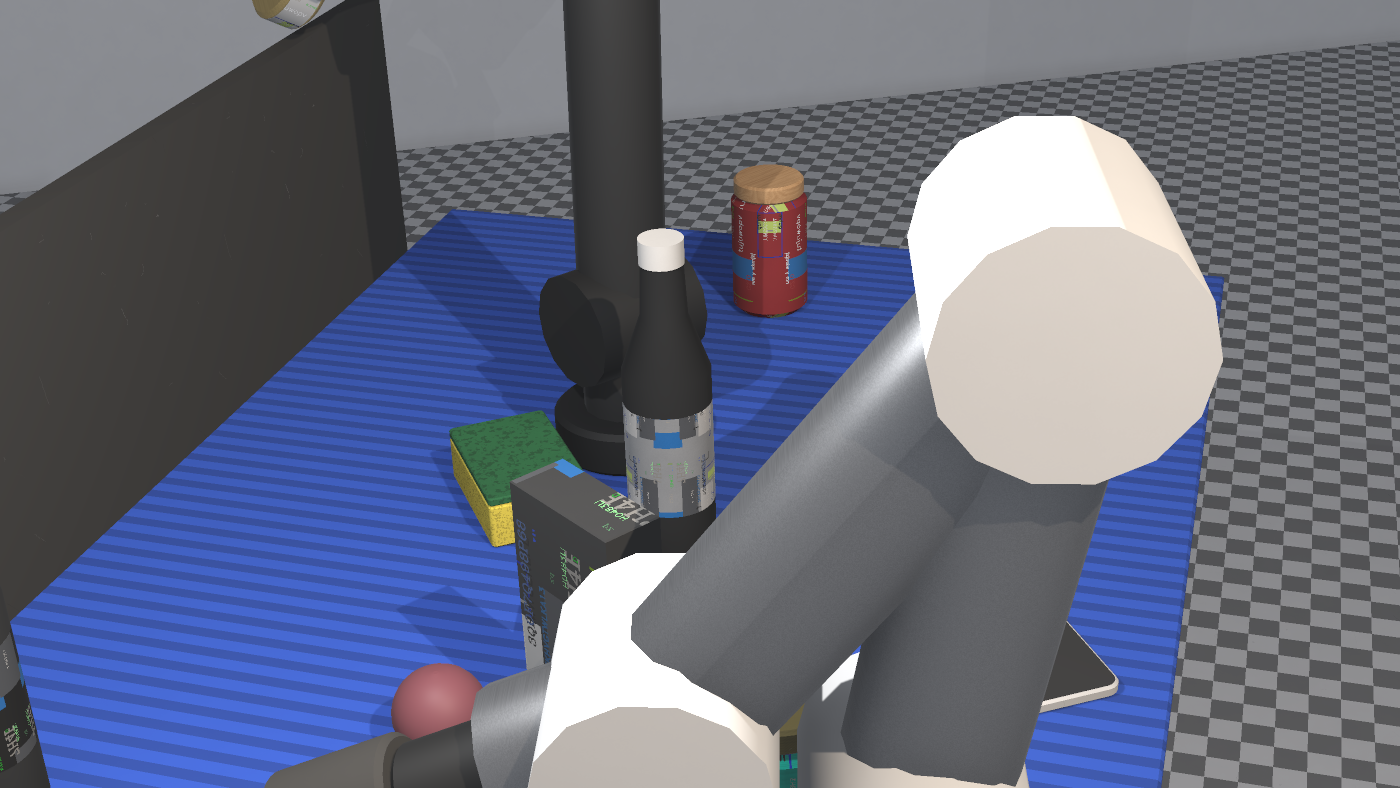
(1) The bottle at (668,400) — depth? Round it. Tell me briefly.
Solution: About 1.2 metres from the camera.
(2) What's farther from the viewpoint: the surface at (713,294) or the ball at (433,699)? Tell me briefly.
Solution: Looks like the surface at (713,294).
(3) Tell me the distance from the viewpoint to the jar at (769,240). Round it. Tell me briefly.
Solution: Roughly 1.6 metres from the viewpoint.
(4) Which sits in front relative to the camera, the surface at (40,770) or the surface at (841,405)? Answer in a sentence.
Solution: The surface at (841,405) is closer to the camera.
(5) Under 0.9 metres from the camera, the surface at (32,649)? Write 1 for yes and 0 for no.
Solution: 0
